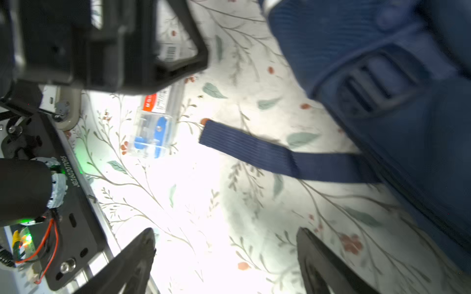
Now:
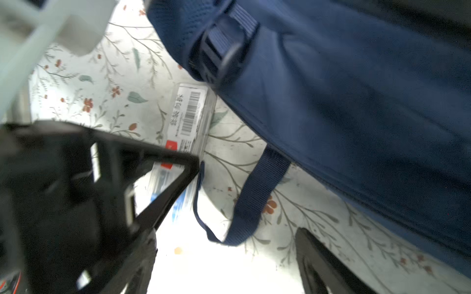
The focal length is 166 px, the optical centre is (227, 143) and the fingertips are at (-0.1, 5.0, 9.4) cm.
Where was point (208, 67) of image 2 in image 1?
[357, 96]
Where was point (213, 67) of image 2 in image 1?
[368, 101]
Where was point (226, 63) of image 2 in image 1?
[396, 103]
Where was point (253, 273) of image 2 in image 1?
out of view
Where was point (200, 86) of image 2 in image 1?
[294, 100]
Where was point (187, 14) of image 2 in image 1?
[332, 28]
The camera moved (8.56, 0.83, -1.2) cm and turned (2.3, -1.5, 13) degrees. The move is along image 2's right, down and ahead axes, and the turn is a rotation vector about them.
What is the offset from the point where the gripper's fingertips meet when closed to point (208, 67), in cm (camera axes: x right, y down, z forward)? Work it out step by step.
Match in image 1: (357, 96)
Lens distortion: small
Corrected for the turn = (357, 96) rotated by (-2.3, 1.5, -13) degrees = (349, 74)
Parallax in x = 349 - 208 = 141 px
Pixels from centre = 349 - 227 = 122 px
Depth = (focal length * move right - pixels from centre * move ahead) / parallax = (166 * 8.56 - 122 * (-1.2)) / 141 = (1420.96 - (-146.4)) / 141 = 1567.36 / 141 = 11.1 cm
Right of the camera ~ -1.3 cm
Down from the camera ~ -4.8 cm
Offset = (right, down, depth) - fingertips = (-1.3, -4.8, 11.1) - (-0.1, 5.0, 9.4) = (-1.2, -9.8, 1.7) cm
Is that point where the fingertips would close? no
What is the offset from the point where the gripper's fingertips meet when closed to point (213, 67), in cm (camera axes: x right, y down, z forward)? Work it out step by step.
Match in image 1: (368, 101)
Lens distortion: small
Corrected for the turn = (368, 101) rotated by (-2.3, 1.5, -13) degrees = (361, 76)
Parallax in x = 361 - 213 = 148 px
Pixels from centre = 361 - 227 = 134 px
Depth = (focal length * move right - pixels from centre * move ahead) / parallax = (166 * 8.56 - 134 * (-1.2)) / 148 = (1420.96 - (-160.8)) / 148 = 1581.76 / 148 = 10.7 cm
Right of the camera ~ -0.9 cm
Down from the camera ~ -4.6 cm
Offset = (right, down, depth) - fingertips = (-0.9, -4.6, 10.7) - (-0.1, 5.0, 9.4) = (-0.8, -9.6, 1.3) cm
Is that point where the fingertips would close? no
